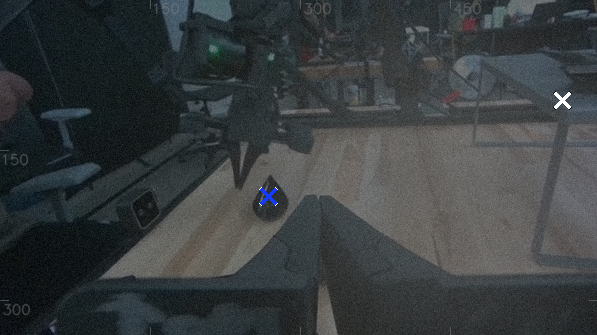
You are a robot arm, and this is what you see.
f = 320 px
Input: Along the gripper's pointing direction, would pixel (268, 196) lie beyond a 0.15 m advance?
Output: yep
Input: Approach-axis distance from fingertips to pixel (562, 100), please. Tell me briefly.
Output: 0.171 m more.
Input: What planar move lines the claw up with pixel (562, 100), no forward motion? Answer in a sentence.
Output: Slide 0.213 m right and 0.010 m up.
